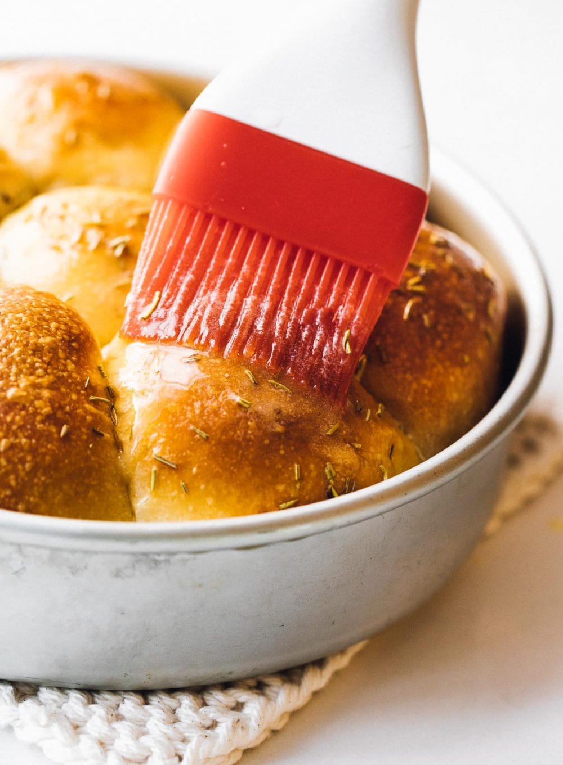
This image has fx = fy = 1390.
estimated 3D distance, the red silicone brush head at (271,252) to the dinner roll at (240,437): 3.4 cm
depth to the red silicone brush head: 24.6 cm
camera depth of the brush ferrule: 24.4 cm
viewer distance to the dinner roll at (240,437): 23.5 cm
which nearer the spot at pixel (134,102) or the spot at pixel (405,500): the spot at pixel (405,500)
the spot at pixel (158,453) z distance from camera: 23.5 cm
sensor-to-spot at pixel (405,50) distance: 25.1 cm
